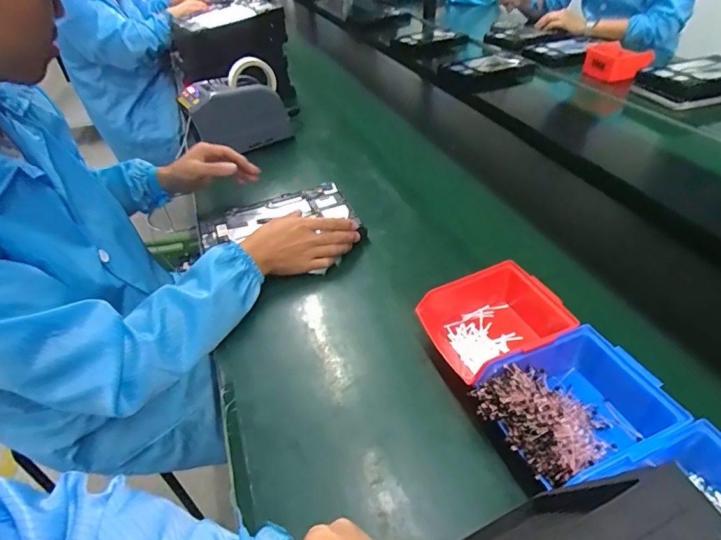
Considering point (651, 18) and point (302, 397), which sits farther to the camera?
point (651, 18)

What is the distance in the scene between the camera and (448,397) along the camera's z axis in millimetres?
468

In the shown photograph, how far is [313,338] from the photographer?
1.774 feet

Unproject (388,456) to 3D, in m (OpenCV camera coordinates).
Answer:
(0.028, 0.187, 0.429)

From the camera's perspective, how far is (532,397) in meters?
0.404

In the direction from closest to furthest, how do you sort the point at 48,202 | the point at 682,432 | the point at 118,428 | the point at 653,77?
the point at 682,432
the point at 48,202
the point at 118,428
the point at 653,77

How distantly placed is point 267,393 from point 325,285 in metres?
0.184

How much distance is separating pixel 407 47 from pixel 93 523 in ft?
5.282

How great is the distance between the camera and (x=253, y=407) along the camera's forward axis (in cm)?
47.1

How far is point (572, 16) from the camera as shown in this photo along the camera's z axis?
1.456 meters

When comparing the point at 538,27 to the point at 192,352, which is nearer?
the point at 192,352

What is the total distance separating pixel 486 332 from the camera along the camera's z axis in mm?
516

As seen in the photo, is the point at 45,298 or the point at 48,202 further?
the point at 48,202

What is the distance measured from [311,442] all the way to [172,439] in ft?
1.249

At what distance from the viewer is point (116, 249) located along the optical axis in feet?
2.208

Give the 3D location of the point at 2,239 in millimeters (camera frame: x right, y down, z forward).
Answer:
(-357, -31, 428)

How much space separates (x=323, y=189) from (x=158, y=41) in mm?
1159

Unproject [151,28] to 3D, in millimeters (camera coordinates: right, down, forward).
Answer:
(-700, -806, 1433)

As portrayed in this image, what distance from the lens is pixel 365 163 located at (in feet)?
2.808

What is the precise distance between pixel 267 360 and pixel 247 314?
0.083 metres

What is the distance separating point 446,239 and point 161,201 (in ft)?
1.662

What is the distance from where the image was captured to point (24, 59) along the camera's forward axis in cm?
45.1

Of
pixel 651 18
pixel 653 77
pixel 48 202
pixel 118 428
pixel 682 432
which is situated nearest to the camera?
pixel 682 432
